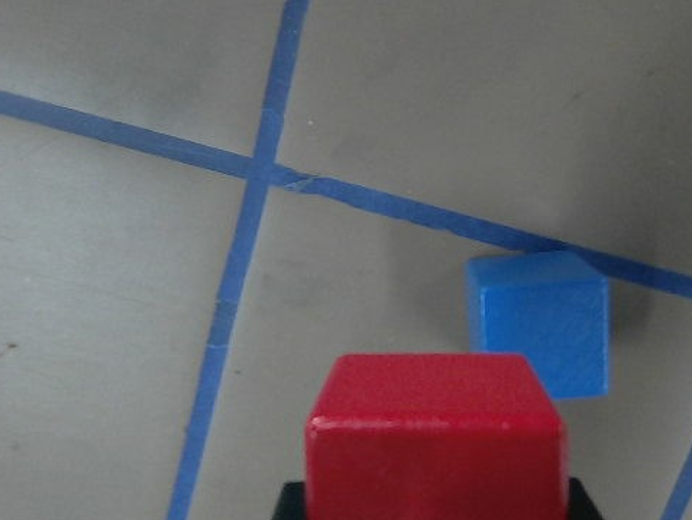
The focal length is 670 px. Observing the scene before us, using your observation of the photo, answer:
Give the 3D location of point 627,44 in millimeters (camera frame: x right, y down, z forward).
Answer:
(119, -91, 280)

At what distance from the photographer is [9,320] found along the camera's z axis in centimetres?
32.0

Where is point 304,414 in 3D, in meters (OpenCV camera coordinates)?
(-0.020, 0.075, 0.324)

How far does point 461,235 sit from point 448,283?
0.075 feet

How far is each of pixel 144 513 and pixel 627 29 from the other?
318 mm

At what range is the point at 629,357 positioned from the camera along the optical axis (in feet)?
1.015

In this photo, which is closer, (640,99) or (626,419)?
(640,99)

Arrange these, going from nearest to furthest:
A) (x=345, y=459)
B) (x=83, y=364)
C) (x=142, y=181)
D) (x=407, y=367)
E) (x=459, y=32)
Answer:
(x=345, y=459) → (x=407, y=367) → (x=459, y=32) → (x=142, y=181) → (x=83, y=364)

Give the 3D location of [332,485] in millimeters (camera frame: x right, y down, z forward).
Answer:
(-3, 44, 131)

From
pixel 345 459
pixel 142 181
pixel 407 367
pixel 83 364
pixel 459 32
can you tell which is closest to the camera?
pixel 345 459

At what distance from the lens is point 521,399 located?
0.446ft

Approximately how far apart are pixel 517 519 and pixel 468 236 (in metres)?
0.185

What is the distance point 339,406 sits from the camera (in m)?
0.135

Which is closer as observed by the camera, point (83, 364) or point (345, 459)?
point (345, 459)

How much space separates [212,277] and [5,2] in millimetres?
143

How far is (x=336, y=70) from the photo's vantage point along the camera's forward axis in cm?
28.9

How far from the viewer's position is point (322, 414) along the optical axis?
5.20 inches

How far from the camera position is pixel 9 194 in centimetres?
30.7

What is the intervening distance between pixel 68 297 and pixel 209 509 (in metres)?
0.124

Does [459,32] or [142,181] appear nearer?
[459,32]

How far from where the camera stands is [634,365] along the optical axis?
310 mm

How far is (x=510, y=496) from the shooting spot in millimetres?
127
